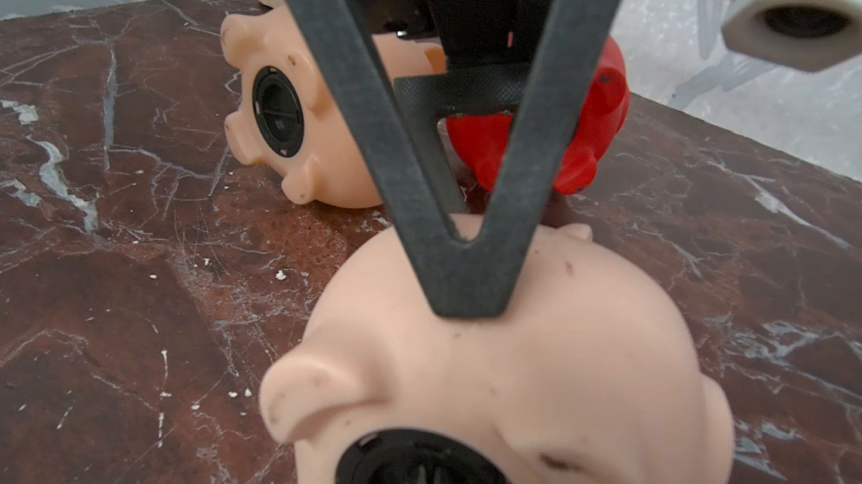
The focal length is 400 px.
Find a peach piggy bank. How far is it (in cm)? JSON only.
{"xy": [568, 388], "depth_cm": 7.8}
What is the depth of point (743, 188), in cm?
32.2
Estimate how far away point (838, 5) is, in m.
0.088
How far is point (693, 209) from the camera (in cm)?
29.6
